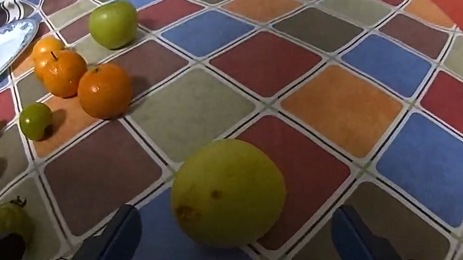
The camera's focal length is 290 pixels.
A grasp on the large yellow-green fruit at <228, 190> requires a jaw opening of about 46 mm.
The glossy diamond-patterned cloth sits 233 mm from the camera.
Measured point to point, the large yellow-green fruit at <228, 190> and the glossy diamond-patterned cloth at <309, 52> are 166 mm apart.
